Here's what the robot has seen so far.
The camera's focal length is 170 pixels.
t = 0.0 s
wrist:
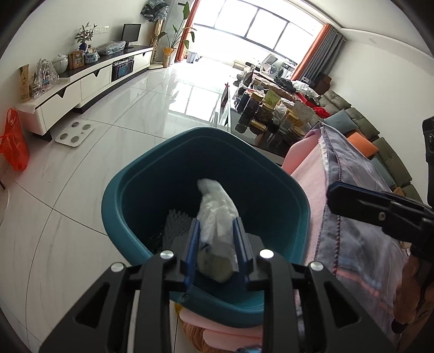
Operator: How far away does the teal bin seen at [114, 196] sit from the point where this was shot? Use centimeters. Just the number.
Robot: 11.6
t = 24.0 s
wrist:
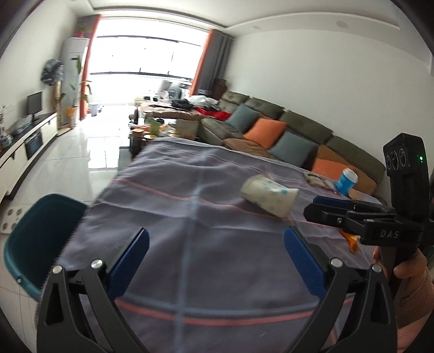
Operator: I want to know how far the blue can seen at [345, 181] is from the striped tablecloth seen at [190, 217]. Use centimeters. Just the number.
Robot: 49.1
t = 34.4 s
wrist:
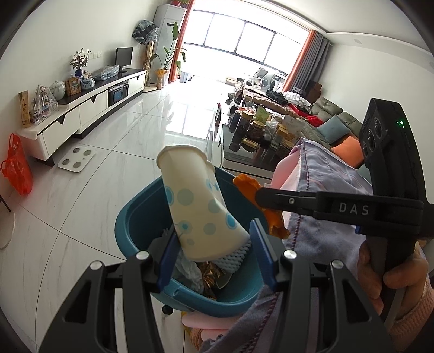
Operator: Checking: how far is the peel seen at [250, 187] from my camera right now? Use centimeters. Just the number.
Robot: 16.4
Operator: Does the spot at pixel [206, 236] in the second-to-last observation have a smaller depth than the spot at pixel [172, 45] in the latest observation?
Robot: yes
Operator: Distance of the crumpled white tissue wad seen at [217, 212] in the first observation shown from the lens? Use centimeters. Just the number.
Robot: 12.3
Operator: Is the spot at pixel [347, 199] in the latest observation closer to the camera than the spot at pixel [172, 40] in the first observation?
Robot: yes
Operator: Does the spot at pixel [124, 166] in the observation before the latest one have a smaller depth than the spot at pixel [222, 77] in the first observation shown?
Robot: yes
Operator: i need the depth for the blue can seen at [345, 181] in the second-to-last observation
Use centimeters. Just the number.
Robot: 41.5
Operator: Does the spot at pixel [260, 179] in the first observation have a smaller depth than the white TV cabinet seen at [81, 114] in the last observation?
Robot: yes
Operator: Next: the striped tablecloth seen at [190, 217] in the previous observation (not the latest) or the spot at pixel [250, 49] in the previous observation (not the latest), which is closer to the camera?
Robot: striped tablecloth seen at [190, 217] in the previous observation (not the latest)
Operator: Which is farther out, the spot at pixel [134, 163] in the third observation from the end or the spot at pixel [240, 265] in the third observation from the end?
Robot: spot at pixel [134, 163] in the third observation from the end
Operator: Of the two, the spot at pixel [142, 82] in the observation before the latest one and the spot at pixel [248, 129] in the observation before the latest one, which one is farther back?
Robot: spot at pixel [142, 82] in the observation before the latest one
